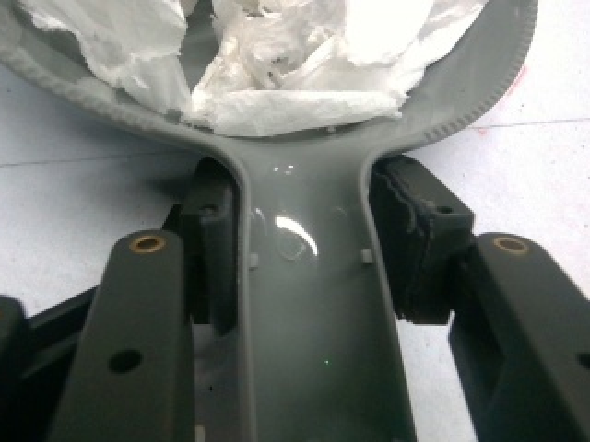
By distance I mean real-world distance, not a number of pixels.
point-to-point distance the point at [295, 269]–the point at [423, 407]:
2 inches
depth at the point at [354, 196]:
4 inches
distance from camera to the point at [395, 209]:
3 inches
camera range to the point at [423, 407]:
4 inches
the point at [295, 269] range from camera:
3 inches
range the point at [179, 98] to the point at [242, 267]:
2 inches
the point at [179, 98] depth (from camera):
4 inches
depth at the point at [447, 113]:
4 inches
